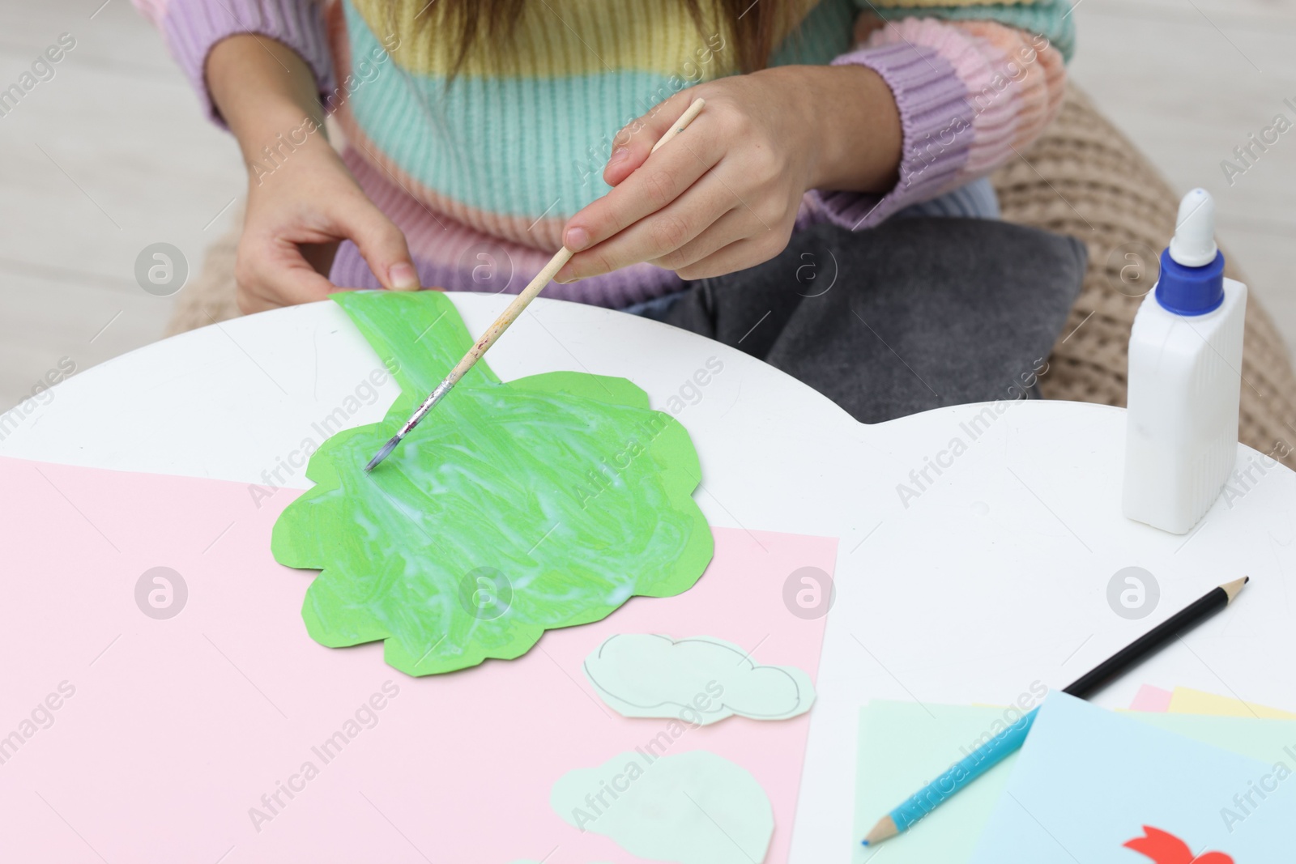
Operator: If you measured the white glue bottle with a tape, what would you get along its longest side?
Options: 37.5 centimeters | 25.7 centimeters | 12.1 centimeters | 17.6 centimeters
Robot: 12.1 centimeters
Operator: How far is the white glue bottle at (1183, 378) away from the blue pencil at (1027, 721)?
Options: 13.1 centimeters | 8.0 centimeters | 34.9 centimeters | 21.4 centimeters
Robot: 13.1 centimeters
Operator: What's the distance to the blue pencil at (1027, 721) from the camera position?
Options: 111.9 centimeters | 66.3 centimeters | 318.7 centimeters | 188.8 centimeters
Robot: 66.3 centimeters
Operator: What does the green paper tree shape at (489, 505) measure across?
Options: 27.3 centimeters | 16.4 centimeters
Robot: 16.4 centimeters
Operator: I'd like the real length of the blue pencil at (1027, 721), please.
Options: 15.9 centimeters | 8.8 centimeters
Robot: 15.9 centimeters
